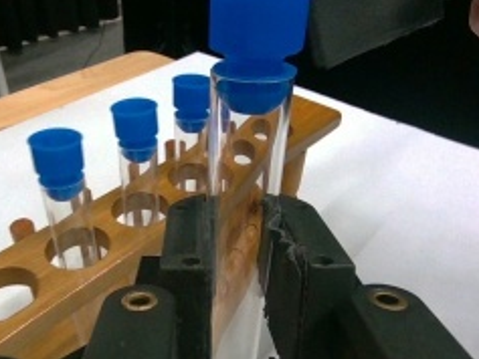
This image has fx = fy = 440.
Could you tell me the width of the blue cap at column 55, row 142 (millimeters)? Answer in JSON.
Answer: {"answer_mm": 14}
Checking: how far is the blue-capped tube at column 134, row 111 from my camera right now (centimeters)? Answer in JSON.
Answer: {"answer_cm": 15.1}
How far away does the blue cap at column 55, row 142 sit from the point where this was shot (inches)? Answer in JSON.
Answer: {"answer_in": 5.3}
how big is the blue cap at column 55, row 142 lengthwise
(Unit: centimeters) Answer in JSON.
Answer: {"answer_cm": 2.2}
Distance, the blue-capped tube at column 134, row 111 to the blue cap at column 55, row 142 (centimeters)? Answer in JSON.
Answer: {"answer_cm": 3.0}
